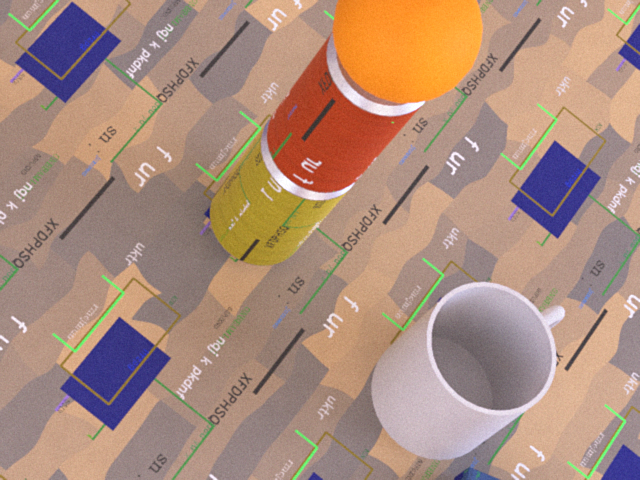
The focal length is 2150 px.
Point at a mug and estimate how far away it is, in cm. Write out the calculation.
Position in the image: (474, 360)
Edges: (393, 438), (535, 307)
Apparent size = sqrt((535 - 393)^2 + (438 - 307)^2) = 193 px
True size ≈ 13.0 cm
Distance = focal length * true size / apparent size = 2150 * 13.0 / 193 = 144.8 cm
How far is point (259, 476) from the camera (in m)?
1.366
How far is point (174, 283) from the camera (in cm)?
139.6
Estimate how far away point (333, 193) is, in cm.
132.0
